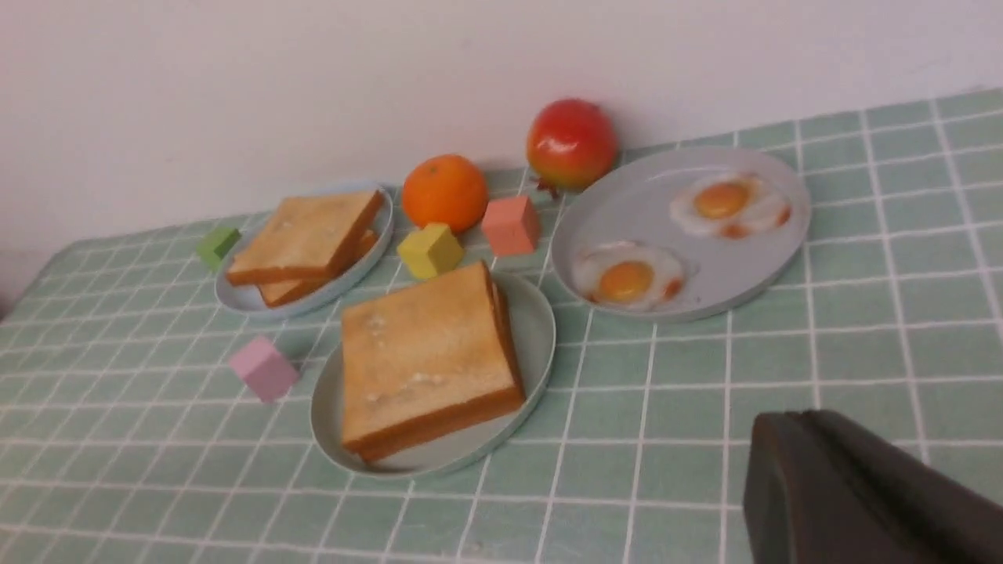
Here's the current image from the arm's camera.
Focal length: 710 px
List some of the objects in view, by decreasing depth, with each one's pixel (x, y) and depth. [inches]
green cube: [213, 247], 28.1 in
gray plate: [247, 300], 26.6 in
toasted bread slice: [305, 237], 26.1 in
toasted bread slice: [274, 294], 25.2 in
orange fruit: [450, 189], 24.0 in
yellow cube: [432, 251], 23.0 in
gray plate: [631, 202], 22.7 in
red pomegranate: [571, 143], 22.4 in
pink cube: [510, 225], 22.4 in
pink cube: [264, 370], 21.6 in
fried egg: [732, 206], 20.7 in
gray plate: [533, 323], 20.1 in
fried egg: [633, 276], 19.8 in
toasted bread slice: [425, 362], 18.5 in

